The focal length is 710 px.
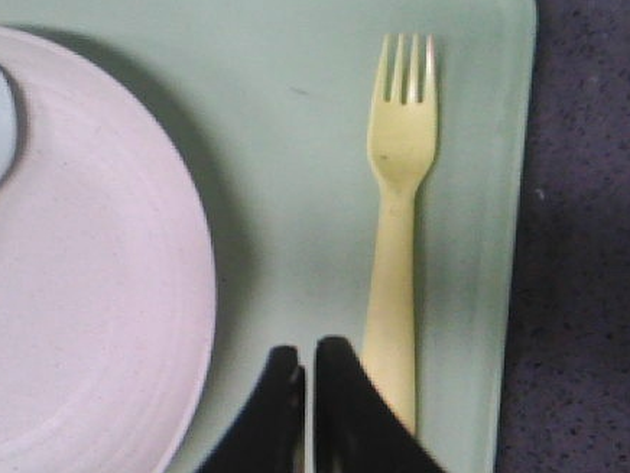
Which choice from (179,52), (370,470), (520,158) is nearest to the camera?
(370,470)

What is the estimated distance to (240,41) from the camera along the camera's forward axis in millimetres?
269

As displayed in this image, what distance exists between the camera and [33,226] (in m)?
0.263

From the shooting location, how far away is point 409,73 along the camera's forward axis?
0.263 meters

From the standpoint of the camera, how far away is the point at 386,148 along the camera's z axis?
0.259 m

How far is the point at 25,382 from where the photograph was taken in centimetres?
25.8

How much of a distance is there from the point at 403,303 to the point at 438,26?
104mm

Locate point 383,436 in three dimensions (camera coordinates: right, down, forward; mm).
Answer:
(8, 23, 85)

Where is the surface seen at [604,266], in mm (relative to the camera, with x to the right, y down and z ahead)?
(102, 11, 256)

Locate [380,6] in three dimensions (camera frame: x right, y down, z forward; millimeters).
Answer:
(25, -87, 266)

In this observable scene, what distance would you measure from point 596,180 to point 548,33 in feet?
0.187

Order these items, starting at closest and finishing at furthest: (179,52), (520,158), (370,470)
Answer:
(370,470) < (520,158) < (179,52)

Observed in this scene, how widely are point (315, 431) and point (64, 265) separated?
0.184 m

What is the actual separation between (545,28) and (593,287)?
97mm

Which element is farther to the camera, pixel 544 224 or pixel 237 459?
pixel 544 224

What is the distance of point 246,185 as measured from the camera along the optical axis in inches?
10.43

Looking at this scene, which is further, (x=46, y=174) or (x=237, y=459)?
(x=46, y=174)

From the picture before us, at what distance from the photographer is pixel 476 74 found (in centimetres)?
26.2

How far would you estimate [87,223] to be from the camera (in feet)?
0.861

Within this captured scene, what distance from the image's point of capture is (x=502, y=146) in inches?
10.12

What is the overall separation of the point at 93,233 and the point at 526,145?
0.533ft

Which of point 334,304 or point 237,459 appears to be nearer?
point 237,459

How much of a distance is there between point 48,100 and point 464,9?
0.158 meters
